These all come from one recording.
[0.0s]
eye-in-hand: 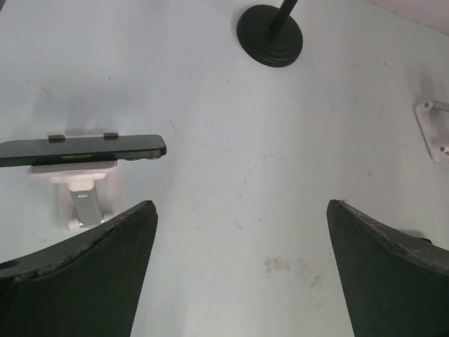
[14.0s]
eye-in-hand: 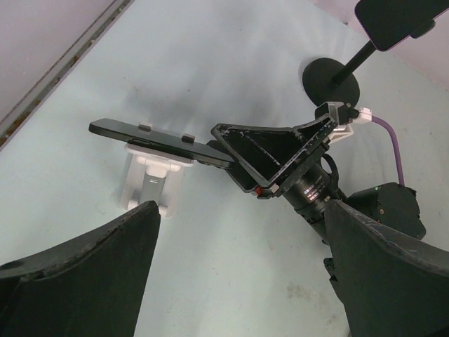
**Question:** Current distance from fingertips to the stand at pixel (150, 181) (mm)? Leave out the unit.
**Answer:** 189

